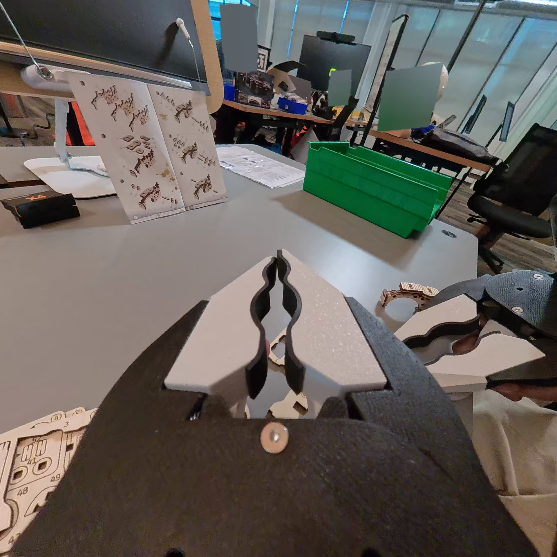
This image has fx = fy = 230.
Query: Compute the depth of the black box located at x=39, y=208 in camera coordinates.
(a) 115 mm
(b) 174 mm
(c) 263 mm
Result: c
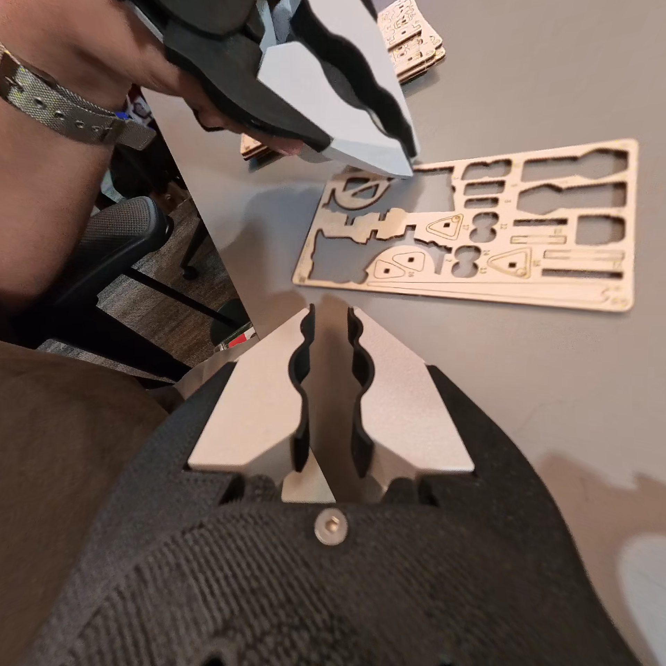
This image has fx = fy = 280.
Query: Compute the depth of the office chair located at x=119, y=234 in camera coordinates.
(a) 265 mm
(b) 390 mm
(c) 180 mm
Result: a
